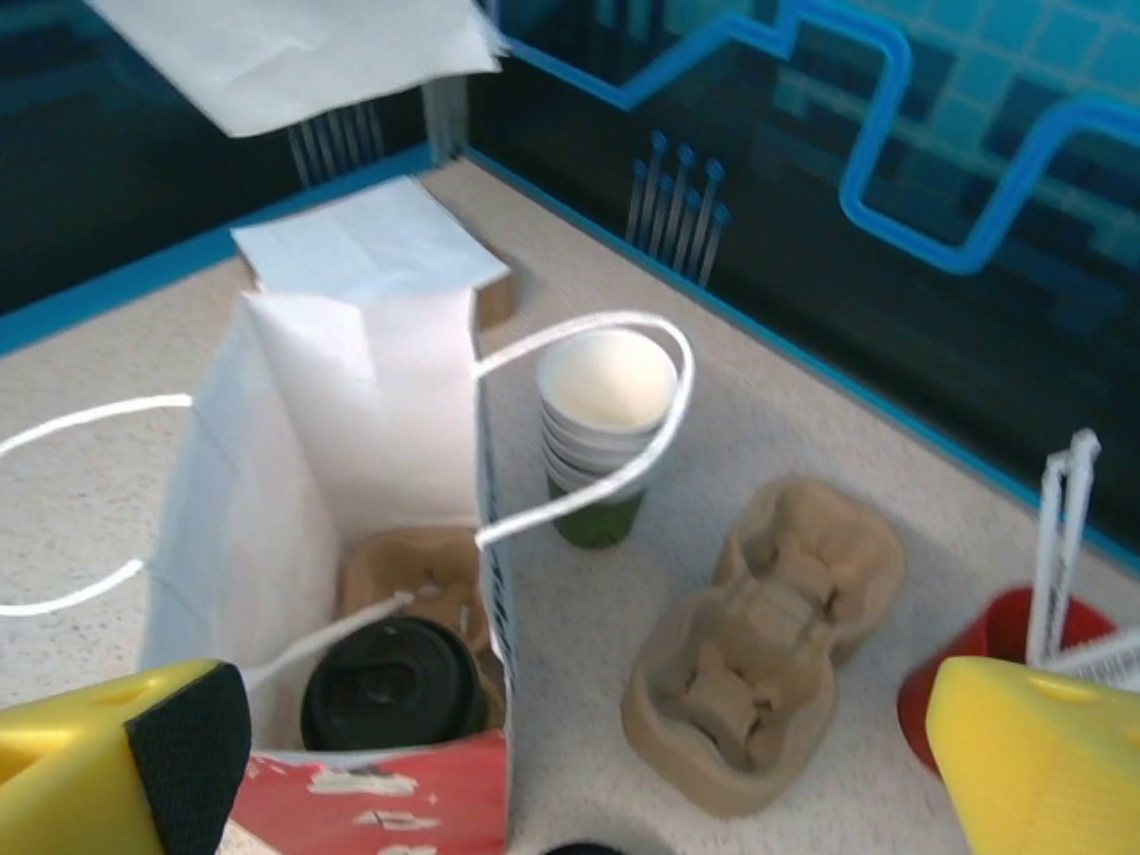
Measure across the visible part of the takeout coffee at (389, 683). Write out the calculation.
Actual span ≈ 8.5 cm
Endpoints: (303, 698), (477, 669)
Apparent span = √((477 - 303)² + (698 - 669)²) = 176 px
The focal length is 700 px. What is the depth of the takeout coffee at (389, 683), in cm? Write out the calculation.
Distance = focal length × actual span / apparent span = 700 × 8.5 / 176 = 33.8 cm
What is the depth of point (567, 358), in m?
0.453
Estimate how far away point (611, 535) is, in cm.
52.0
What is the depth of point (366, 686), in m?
0.342
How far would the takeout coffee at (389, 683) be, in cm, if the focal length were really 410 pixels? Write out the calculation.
Distance = focal length × actual span / apparent span = 410 × 8.5 / 176 = 19.8 cm
